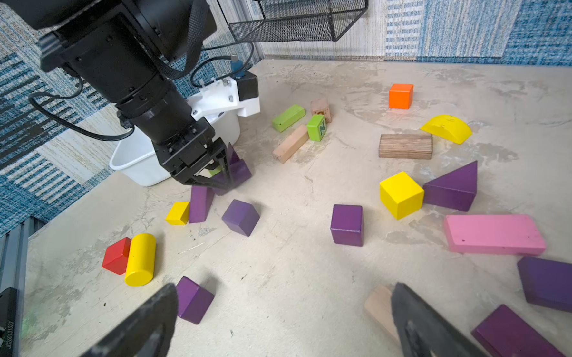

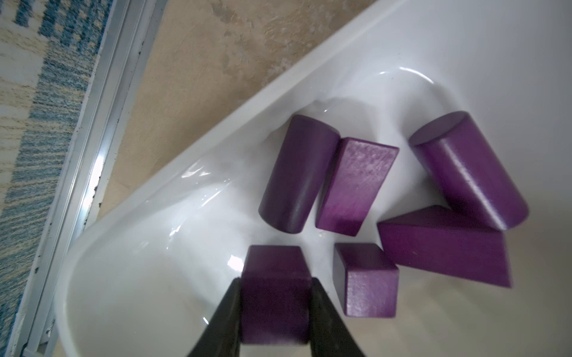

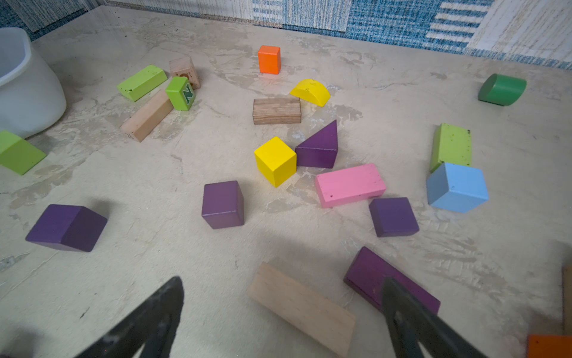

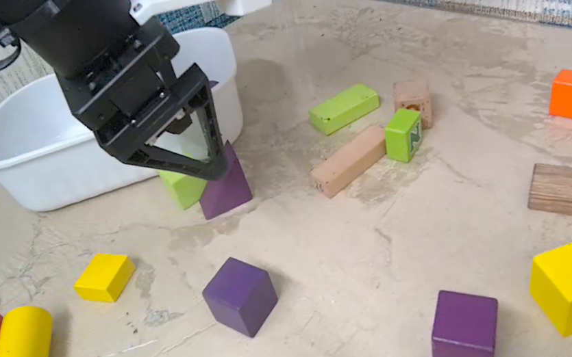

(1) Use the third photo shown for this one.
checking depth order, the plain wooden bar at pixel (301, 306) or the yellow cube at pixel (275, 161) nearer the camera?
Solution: The plain wooden bar.
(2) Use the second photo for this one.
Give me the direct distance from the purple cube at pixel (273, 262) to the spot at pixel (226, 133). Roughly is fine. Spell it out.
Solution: Fifty-six millimetres.
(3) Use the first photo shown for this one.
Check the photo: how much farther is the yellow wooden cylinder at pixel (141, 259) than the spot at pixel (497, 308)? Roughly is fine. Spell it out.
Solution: One hundred twenty millimetres.
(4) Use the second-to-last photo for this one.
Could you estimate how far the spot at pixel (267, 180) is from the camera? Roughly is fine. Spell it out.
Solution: Two hundred fourteen millimetres.
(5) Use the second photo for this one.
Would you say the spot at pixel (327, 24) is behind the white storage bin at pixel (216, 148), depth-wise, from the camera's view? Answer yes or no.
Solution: Yes.
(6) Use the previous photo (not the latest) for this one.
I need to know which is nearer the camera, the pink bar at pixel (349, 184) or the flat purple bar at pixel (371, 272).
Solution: The flat purple bar.
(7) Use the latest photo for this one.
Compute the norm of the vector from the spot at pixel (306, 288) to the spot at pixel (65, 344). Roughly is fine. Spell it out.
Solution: One hundred sixty-nine millimetres.
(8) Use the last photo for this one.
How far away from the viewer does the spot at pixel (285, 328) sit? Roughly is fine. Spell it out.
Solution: Two hundred eighty-seven millimetres.
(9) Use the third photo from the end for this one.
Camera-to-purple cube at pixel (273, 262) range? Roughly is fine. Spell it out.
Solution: Eighty-eight millimetres.
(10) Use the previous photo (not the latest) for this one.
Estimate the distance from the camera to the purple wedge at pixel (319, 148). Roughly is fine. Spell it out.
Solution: One hundred ninety-six millimetres.
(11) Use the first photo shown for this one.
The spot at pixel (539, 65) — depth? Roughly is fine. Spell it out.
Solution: Three hundred thirty-nine millimetres.
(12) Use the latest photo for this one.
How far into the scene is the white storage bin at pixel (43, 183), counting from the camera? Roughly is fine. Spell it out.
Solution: Four hundred twelve millimetres.
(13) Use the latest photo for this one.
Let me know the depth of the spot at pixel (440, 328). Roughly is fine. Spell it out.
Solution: Two hundred twenty-eight millimetres.
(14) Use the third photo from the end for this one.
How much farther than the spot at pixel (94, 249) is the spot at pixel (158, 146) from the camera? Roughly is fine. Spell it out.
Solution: Fifty-six millimetres.
